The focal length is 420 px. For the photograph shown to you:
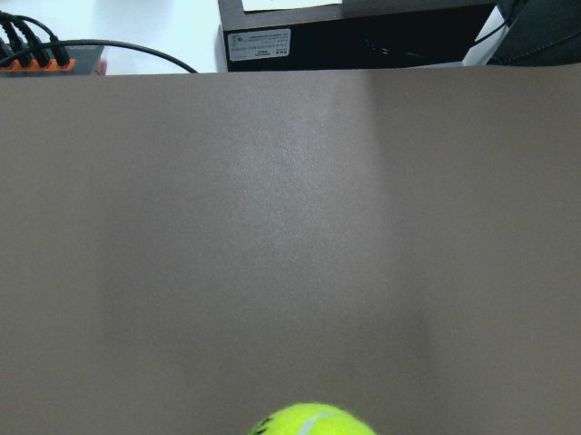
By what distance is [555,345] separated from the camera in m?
0.214

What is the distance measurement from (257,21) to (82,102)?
146mm

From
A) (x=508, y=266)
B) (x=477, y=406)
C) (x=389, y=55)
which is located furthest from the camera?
(x=389, y=55)

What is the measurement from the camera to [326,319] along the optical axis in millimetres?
213

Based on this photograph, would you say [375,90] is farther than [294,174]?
Yes

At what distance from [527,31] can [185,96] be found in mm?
302

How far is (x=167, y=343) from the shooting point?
205 mm

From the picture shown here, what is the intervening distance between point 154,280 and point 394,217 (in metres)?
0.134

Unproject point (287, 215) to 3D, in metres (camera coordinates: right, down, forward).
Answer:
(-0.002, 0.000, 0.233)

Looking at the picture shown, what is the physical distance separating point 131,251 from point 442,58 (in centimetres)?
32.0

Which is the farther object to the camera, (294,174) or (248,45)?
(248,45)

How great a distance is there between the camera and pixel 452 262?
0.748ft

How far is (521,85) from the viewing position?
0.274 metres

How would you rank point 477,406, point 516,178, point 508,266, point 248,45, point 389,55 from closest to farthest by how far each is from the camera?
point 477,406 < point 508,266 < point 516,178 < point 248,45 < point 389,55

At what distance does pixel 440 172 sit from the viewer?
0.247m

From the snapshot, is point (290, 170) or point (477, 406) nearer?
point (477, 406)

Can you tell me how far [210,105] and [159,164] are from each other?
0.049 m

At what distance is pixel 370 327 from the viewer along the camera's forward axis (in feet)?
0.698

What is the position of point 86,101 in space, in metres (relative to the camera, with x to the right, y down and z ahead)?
(-0.123, -0.070, 0.253)

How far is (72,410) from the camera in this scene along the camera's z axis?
0.192 meters

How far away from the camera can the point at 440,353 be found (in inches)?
8.27

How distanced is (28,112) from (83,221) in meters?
0.081

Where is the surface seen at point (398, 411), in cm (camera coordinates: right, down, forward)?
(5.1, 9.3, 19.9)
